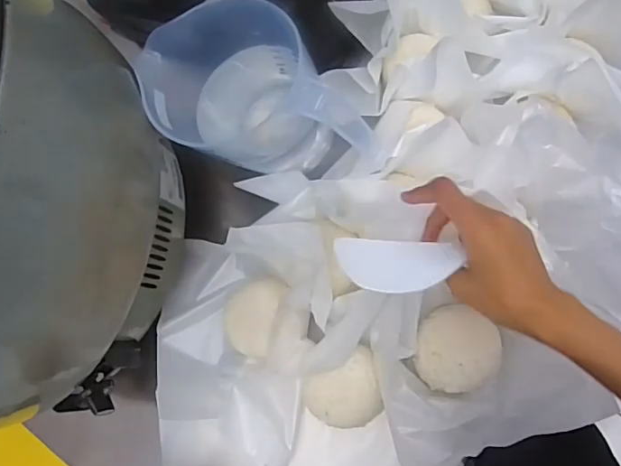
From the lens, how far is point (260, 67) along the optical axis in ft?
1.832

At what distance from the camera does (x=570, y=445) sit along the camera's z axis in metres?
0.436

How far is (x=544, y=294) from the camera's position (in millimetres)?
377

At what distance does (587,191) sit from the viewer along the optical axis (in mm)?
483

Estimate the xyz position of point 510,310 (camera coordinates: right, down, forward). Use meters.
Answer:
(0.147, 0.053, 0.385)

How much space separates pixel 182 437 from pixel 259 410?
125mm

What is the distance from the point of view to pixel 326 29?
57.1 cm

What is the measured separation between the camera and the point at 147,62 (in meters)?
0.503

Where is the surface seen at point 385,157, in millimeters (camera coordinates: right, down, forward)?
(70, -72, 518)

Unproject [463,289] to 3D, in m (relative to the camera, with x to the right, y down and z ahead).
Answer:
(0.119, 0.042, 0.418)

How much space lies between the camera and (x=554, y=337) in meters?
0.367

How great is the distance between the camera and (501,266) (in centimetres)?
38.6

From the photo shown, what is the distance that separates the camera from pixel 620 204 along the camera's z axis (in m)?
0.459
